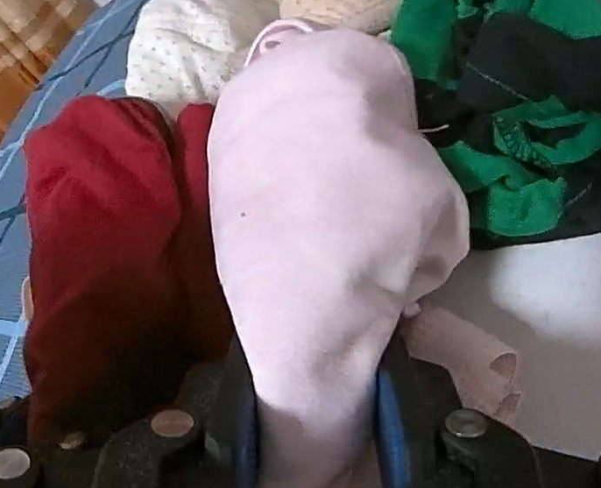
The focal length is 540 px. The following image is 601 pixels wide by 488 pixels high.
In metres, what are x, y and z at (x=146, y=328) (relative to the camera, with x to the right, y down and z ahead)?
(-0.038, 0.021, 0.129)

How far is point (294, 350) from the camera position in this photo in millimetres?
91

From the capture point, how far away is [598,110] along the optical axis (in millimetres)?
101

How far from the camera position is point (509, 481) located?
66 mm

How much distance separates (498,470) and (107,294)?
0.10 meters

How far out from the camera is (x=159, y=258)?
129mm

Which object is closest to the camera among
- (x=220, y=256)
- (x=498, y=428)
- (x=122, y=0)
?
(x=498, y=428)

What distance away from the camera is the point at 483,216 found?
12.5 cm

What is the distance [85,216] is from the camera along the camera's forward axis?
0.422ft

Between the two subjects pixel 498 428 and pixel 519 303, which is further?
pixel 519 303

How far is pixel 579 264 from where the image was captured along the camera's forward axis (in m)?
0.12

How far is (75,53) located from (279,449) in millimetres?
609

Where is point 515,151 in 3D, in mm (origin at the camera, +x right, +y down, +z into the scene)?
(51, -21, 118)

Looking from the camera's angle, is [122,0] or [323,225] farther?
[122,0]

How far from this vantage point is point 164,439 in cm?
7.7

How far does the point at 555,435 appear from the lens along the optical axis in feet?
0.35

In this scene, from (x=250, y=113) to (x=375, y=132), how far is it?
2.8 cm

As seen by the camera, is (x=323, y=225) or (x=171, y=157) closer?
(x=323, y=225)

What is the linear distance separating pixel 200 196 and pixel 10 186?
39.1 centimetres

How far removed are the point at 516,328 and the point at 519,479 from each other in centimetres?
6.6

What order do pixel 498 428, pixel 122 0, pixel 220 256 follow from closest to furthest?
pixel 498 428, pixel 220 256, pixel 122 0

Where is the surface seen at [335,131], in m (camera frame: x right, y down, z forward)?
(0.007, -0.021, 0.102)

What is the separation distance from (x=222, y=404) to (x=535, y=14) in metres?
0.11
